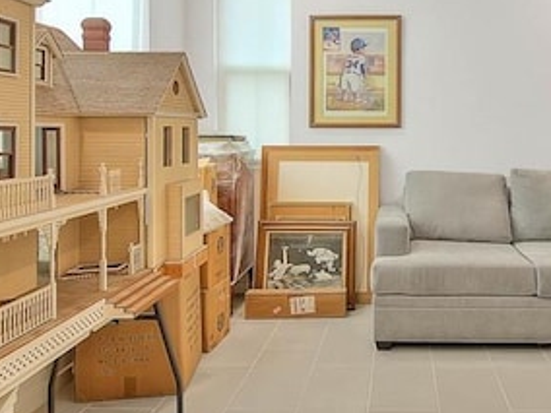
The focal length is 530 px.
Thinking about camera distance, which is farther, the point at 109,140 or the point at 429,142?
the point at 429,142

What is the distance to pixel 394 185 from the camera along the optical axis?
3926mm

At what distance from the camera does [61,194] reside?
196 centimetres

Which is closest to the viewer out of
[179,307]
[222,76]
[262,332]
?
[179,307]

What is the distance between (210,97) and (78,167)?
2122mm

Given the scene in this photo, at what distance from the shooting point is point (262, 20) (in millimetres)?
3979

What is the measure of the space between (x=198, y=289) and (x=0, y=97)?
1694 mm

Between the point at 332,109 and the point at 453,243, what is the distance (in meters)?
1.35

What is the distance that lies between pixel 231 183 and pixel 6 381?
2344 mm

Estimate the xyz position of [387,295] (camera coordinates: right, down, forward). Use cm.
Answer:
(64, 49, 300)

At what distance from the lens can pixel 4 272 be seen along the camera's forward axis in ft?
5.42

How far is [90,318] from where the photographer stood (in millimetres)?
1680

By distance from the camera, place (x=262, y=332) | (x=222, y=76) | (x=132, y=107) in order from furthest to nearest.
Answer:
(x=222, y=76), (x=262, y=332), (x=132, y=107)

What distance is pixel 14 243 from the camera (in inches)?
65.7

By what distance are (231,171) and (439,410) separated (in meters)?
1.98

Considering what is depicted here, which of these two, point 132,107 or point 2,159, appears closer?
point 2,159

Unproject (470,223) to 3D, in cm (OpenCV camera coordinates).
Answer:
(131, 12, 339)

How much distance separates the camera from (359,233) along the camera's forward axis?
3864mm

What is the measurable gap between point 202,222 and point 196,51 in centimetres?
184

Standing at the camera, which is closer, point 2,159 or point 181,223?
point 2,159

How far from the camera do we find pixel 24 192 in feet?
5.00

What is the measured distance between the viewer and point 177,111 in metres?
2.34

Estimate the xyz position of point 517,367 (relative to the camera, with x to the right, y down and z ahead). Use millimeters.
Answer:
(1267, 840, 2692)
